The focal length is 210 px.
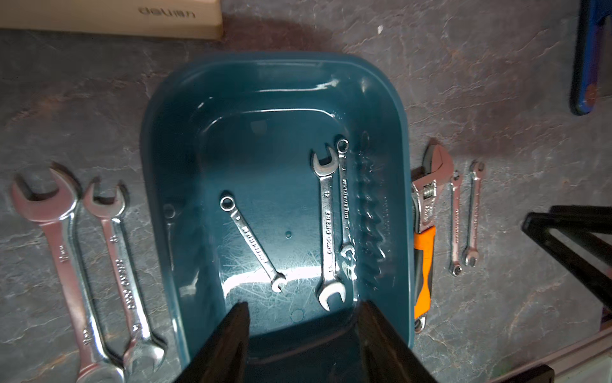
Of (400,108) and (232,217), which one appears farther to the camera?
(232,217)

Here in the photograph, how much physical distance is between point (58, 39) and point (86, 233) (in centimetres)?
12.8

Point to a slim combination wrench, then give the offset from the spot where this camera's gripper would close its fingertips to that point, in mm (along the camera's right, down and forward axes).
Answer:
[345,198], offset (40, -43, 115)

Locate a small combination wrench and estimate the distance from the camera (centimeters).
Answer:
(254, 243), 19.0 centimeters

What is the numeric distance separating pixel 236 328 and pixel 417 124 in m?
0.243

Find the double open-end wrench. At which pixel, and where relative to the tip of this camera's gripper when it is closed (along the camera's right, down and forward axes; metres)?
[327,229], offset (0.023, -0.015, 0.113)

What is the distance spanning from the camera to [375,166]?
0.184 meters

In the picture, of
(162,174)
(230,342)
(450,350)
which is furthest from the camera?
(450,350)

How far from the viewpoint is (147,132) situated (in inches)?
4.28

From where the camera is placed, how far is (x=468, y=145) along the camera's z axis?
257mm

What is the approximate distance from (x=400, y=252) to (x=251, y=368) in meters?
0.162

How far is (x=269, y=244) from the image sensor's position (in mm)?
197

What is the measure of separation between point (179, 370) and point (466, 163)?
1.189ft

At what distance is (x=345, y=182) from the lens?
20.9 cm

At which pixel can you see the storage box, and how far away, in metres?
(402, 133), 0.150 metres

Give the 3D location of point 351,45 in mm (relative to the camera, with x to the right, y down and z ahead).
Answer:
(45, -129, 204)

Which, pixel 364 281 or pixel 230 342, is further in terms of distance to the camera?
pixel 364 281

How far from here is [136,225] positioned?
0.170 metres

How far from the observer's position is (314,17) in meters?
0.191

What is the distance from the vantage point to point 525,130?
0.924 ft

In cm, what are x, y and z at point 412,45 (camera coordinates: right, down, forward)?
(11.3, -14.0, 22.2)
